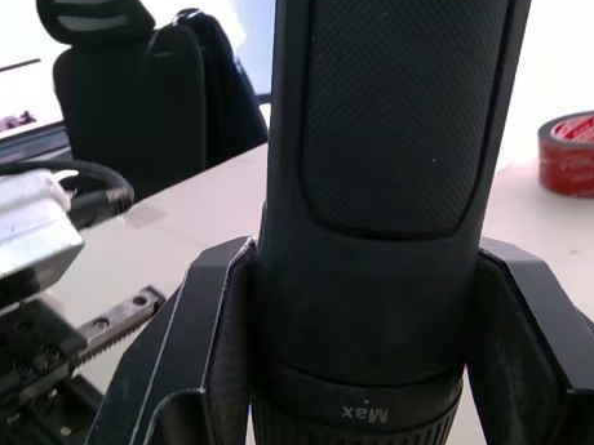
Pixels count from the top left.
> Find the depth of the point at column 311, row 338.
7.6 centimeters.
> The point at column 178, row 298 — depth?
7.2 centimeters.
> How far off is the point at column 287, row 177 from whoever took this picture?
7.1 centimeters.
